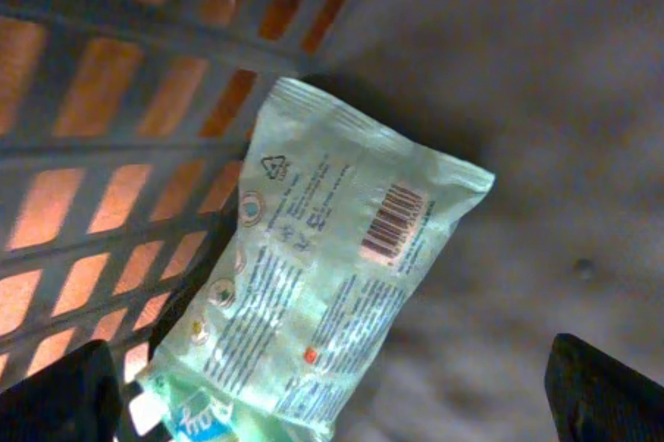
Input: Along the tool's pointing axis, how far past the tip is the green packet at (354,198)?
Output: ~7.5 cm
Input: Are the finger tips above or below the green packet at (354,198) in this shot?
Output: below
